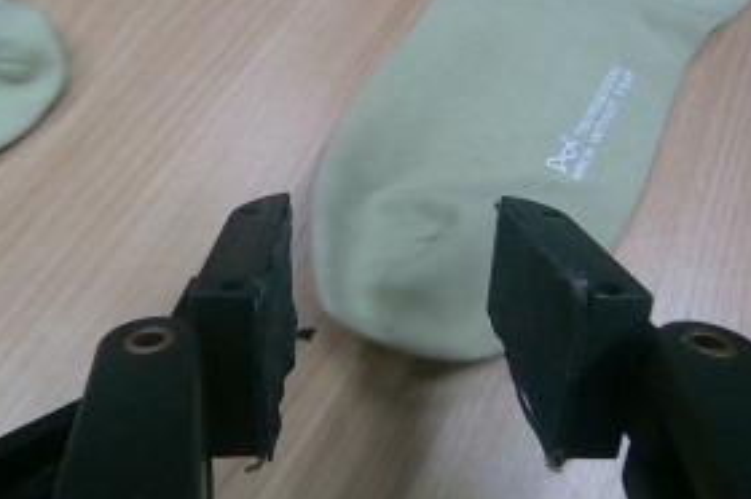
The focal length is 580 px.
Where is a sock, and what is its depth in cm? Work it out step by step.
Location: (513, 105)
Endpoints: (400, 45), (644, 181)
Size in pixels = √((644 − 400)² + (181 − 45)²) = 279 px
True size ≈ 7.9 cm
Distance = focal length × true size / size in pixels = 580 × 7.9 / 279 = 16.4 cm
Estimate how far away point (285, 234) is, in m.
0.093
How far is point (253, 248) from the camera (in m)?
0.084
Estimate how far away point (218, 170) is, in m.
0.159
